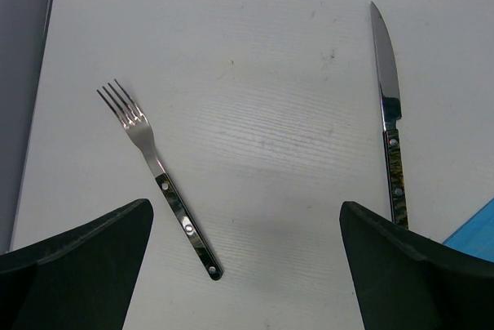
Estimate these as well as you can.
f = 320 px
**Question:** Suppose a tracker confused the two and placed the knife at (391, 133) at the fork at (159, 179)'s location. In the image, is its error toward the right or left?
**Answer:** Left.

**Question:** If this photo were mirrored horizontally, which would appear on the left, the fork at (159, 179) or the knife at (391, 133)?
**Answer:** The knife.

